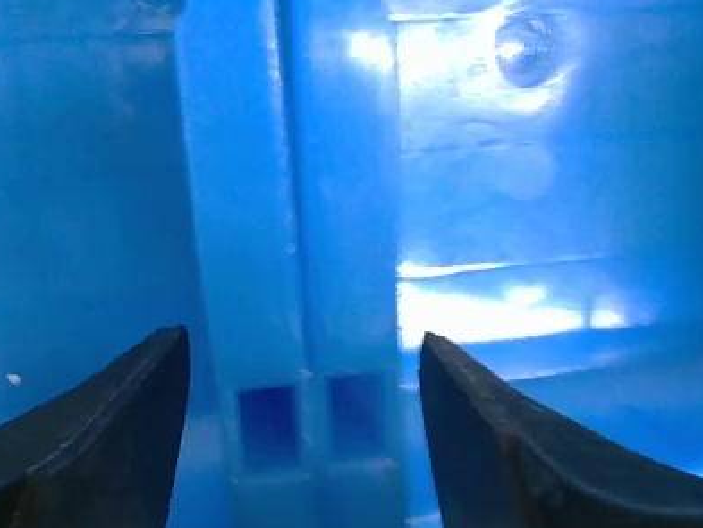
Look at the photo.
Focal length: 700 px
The forward offset of the blue bin at (317, 97) from the gripper's fingertips along the gripper's pointing direction is 0.9 cm.
